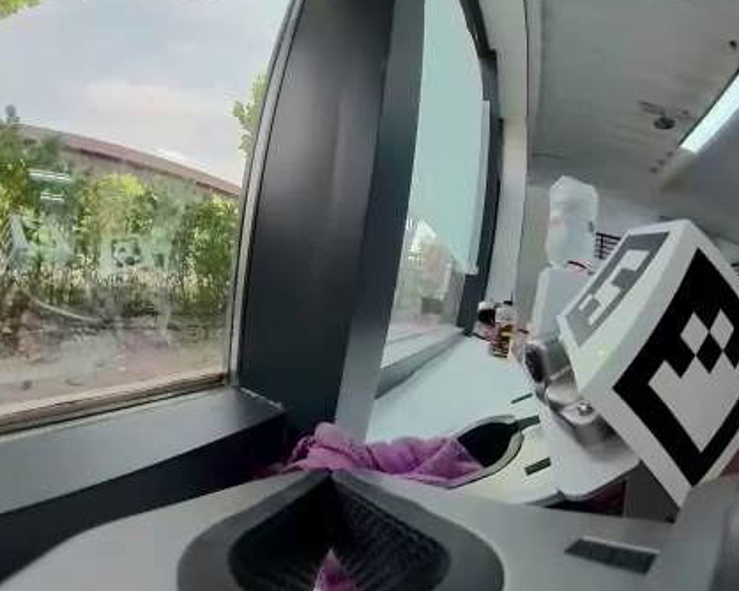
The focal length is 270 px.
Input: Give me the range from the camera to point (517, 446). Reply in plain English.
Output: 10.5 centimeters, roughly.
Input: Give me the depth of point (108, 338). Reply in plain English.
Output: 13.7 centimeters from the camera.
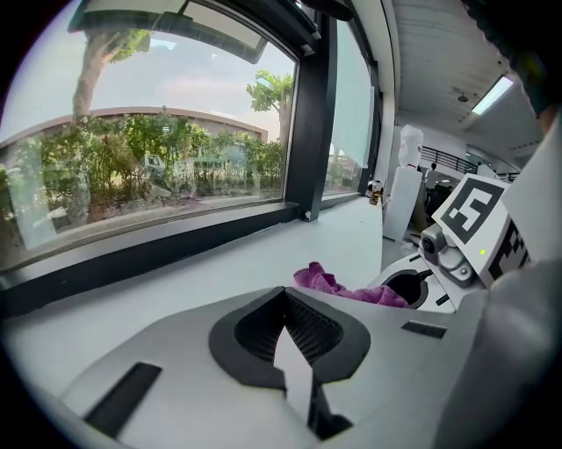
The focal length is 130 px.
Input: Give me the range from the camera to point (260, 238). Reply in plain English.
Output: 31.1 centimeters, roughly.
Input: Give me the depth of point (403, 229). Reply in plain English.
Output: 121.0 centimeters from the camera.
